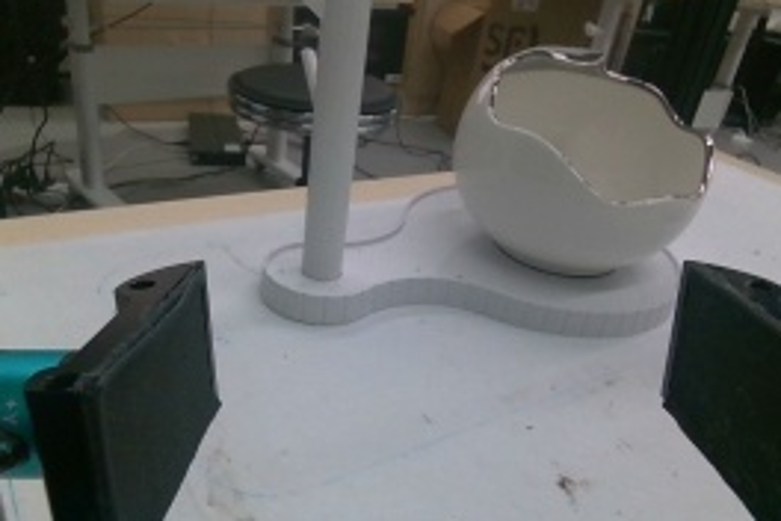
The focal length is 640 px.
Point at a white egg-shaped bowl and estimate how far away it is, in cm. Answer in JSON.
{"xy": [581, 202], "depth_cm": 30.3}
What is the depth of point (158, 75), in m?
1.791
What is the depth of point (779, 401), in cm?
7.9
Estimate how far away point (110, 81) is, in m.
1.727
